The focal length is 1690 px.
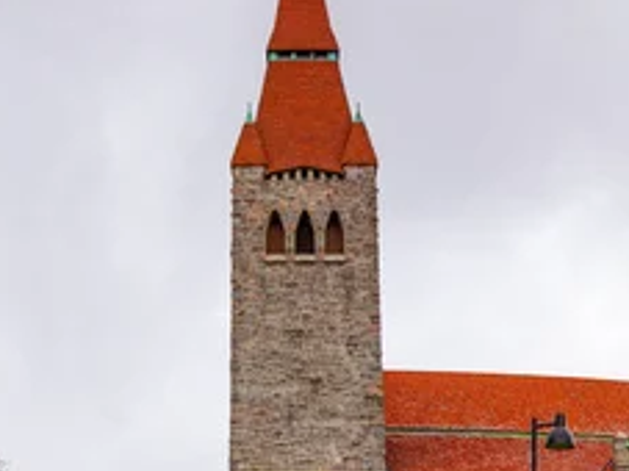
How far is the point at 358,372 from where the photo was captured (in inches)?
2251

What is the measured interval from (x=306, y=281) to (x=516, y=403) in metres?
10.3

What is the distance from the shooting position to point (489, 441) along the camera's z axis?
197ft

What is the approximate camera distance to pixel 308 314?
57.9 metres

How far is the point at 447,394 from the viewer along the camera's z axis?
6292 centimetres

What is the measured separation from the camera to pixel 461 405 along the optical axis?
204 feet

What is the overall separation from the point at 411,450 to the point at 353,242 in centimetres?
757

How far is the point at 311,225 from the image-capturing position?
2320 inches

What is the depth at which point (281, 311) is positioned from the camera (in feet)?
190

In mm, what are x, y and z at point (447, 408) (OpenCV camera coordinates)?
(4862, 6356, 61796)

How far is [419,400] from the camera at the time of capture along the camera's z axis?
6203 centimetres

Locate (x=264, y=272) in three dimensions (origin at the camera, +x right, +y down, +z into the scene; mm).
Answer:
(-1684, 1290, 58322)

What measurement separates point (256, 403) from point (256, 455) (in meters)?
1.83

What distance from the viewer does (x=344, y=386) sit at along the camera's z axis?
57.0m

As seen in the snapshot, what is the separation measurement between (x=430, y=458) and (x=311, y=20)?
16.6m

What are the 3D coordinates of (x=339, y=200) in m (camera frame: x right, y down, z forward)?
(0.88, -1.19, 59.07)
